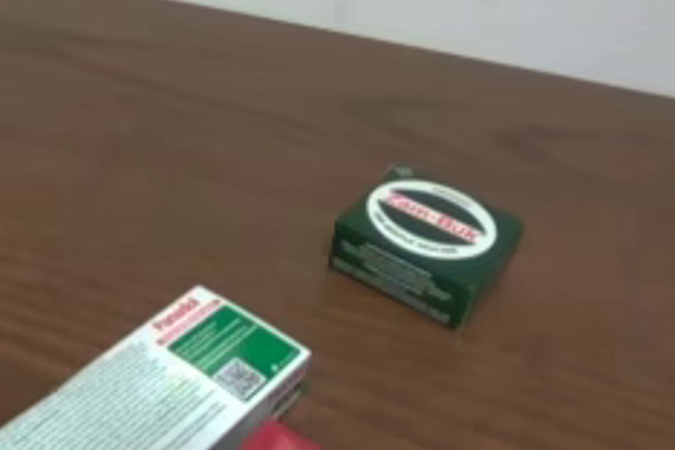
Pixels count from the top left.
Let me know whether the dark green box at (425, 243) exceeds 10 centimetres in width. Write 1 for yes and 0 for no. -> 0
